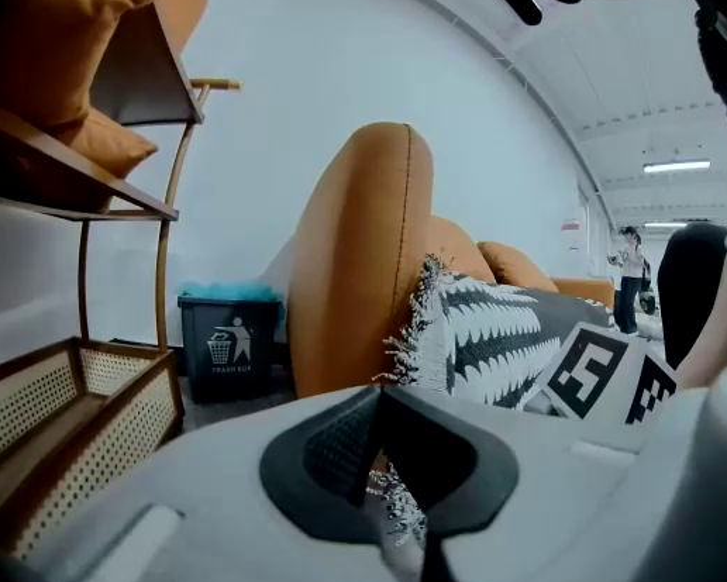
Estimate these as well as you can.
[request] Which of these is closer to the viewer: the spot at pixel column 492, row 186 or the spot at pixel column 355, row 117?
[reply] The spot at pixel column 355, row 117 is the nearer one.
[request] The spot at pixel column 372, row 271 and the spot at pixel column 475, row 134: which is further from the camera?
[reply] That's the spot at pixel column 475, row 134.
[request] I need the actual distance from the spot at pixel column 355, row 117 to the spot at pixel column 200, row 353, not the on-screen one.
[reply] Estimated: 43.4 inches.
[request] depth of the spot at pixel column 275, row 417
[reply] It's 3.0 inches away.
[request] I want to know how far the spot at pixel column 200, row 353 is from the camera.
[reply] Roughly 19.2 inches from the viewpoint.
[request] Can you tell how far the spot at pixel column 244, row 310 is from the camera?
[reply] Roughly 21.2 inches from the viewpoint.
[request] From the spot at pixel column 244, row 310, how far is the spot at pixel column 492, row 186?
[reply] Just about 61.2 inches.
